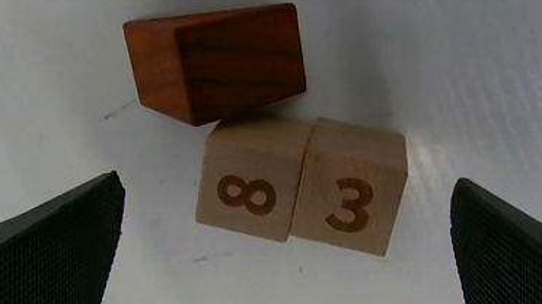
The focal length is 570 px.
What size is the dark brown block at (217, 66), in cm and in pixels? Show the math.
True size ≈ 5.6 cm
Edge pixels: (135, 76), (301, 57)
Size in pixels = √((301 − 135)² + (76 − 57)²) = 167 px
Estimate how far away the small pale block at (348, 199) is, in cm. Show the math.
True size ≈ 3.8 cm
Edge pixels: (338, 245), (364, 128)
Size in pixels = √((364 − 338)² + (245 − 128)²) = 120 px
Depth = focal length × true size ÷ size in pixels = 570 × 3.8 ÷ 120 = 18.1 cm
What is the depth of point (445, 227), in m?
0.199
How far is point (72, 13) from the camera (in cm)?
19.0
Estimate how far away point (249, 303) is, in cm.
22.0
